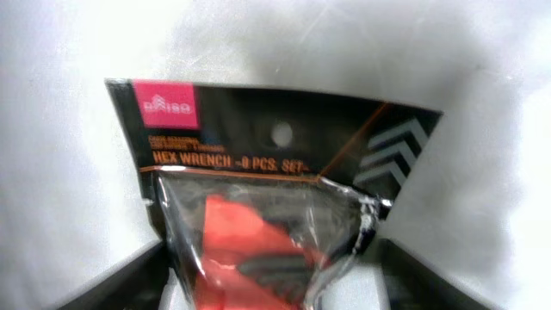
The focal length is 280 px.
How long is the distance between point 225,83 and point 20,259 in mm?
99

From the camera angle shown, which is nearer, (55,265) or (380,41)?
(380,41)

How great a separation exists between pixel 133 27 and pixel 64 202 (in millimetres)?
64

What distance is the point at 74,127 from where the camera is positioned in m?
0.090

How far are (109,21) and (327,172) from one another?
7.9 cm

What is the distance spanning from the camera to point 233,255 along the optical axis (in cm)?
8.3

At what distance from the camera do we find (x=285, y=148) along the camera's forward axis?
0.262 ft

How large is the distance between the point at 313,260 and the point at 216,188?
0.037 meters

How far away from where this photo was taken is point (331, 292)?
0.333ft

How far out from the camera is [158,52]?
8.4 centimetres

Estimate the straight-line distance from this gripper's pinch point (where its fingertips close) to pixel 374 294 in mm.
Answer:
41

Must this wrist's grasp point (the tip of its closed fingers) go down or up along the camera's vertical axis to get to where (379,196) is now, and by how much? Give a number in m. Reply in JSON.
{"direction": "up", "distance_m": 0.021}

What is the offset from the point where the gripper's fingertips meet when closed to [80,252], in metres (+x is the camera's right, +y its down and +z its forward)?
(-0.070, 0.002, 0.005)

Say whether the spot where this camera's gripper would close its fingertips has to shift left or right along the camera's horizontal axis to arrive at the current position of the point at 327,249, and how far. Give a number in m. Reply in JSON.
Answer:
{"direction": "right", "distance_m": 0.017}

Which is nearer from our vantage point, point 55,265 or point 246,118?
point 246,118

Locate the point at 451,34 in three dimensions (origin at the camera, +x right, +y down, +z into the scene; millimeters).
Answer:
(51, -35, 80)

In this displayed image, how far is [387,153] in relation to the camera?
0.081 m

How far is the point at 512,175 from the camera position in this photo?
0.291 ft

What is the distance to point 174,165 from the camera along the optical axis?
0.269ft

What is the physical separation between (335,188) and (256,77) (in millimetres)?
41

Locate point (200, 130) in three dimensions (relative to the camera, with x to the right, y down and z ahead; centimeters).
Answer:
(-2.0, -0.7, 7.5)

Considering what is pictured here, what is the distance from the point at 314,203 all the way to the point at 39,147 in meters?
0.092

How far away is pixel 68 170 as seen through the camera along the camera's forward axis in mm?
93

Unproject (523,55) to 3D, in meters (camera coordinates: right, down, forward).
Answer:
(0.072, -0.029, 0.081)
